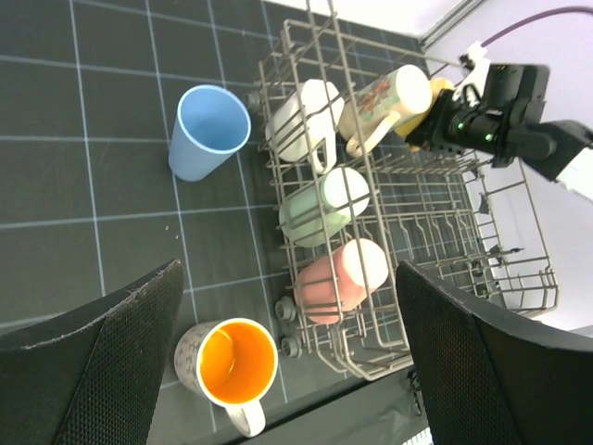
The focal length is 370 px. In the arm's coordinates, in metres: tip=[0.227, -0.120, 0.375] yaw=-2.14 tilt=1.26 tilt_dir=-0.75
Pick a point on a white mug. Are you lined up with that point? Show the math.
White mug: pixel (225, 359)
Spot straight below the gripper: (153, 323)
Error right in the image ~ 0.094 m
Error up in the image ~ -0.042 m
Image right, in the arm's axes = (cos(yaw), sin(yaw)) = (cos(-2.14), sin(-2.14)) = (-0.539, -0.842)
Image up, in the arm's axes = (-sin(yaw), cos(yaw)) = (0.842, -0.539)
Move = error right * image right + error up * image up = 0.094 * (-0.539, -0.842) + (-0.042) * (0.842, -0.539) = (-0.086, -0.057) m
Target = tip + move = (0.227, -0.120) + (-0.086, -0.057) = (0.141, -0.177) m
Length of the move = sqrt((-0.086)**2 + (-0.057)**2) = 0.103 m
Lined up (within 0.02 m)? 0.103 >= 0.02, so no
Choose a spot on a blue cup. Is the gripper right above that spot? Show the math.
Blue cup: pixel (213, 124)
Spot straight below the gripper: (153, 323)
Error right in the image ~ 0.036 m
Error up in the image ~ 0.253 m
Image right, in the arm's axes = (cos(yaw), sin(yaw)) = (cos(-2.14), sin(-2.14)) = (-0.539, -0.842)
Image up, in the arm's axes = (-sin(yaw), cos(yaw)) = (0.842, -0.539)
Move = error right * image right + error up * image up = 0.036 * (-0.539, -0.842) + 0.253 * (0.842, -0.539) = (0.194, -0.167) m
Target = tip + move = (0.227, -0.120) + (0.194, -0.167) = (0.421, -0.287) m
Length of the move = sqrt(0.194**2 + (-0.167)**2) = 0.256 m
Lined up (within 0.02 m)? 0.256 >= 0.02, so no
